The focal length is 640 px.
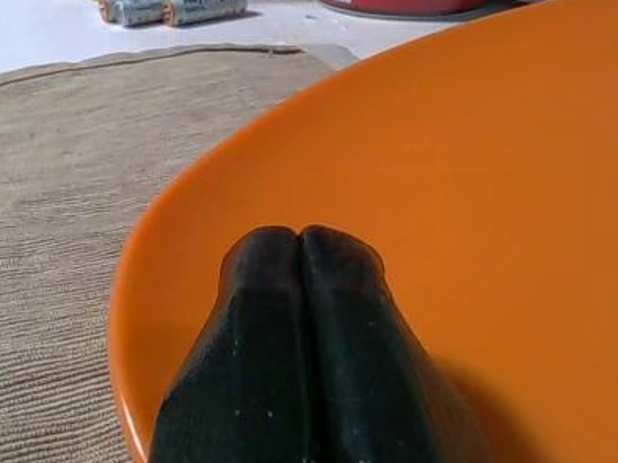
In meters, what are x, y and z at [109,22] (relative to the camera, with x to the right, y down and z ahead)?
(-0.109, -0.114, 0.333)

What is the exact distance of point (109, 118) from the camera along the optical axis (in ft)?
0.72

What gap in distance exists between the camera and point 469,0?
351 mm

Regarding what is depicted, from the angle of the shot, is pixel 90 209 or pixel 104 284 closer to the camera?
pixel 104 284

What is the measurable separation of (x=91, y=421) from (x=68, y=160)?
106mm

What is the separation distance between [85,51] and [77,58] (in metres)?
0.01

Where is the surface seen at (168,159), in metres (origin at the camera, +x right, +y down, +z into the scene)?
(-0.043, -0.022, 0.192)

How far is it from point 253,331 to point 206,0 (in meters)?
0.30

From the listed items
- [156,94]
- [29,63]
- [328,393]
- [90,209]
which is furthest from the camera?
[29,63]

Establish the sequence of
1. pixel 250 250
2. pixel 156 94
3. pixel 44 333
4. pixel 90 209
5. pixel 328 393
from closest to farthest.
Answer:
pixel 328 393
pixel 250 250
pixel 44 333
pixel 90 209
pixel 156 94

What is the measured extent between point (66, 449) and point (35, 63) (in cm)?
22.6

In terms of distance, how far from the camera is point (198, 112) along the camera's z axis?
0.733 ft

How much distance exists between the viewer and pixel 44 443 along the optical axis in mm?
107

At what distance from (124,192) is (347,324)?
11.9cm

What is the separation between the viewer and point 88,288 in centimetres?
14.0

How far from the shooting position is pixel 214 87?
244mm

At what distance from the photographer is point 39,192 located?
6.91 inches

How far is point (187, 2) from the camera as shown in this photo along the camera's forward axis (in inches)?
12.90

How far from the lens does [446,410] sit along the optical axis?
6.8 centimetres

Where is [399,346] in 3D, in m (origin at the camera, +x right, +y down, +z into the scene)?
(0.010, 0.012, 0.071)

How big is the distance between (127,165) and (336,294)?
128 mm

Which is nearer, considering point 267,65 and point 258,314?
point 258,314

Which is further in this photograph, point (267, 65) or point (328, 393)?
point (267, 65)
